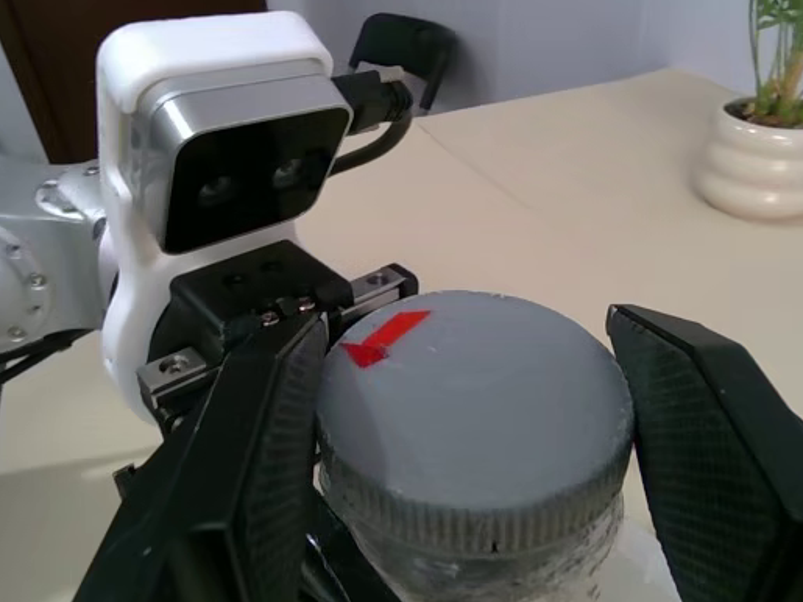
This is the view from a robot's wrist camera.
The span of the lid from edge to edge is 0.044m.
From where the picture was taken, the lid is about 0.087m away.
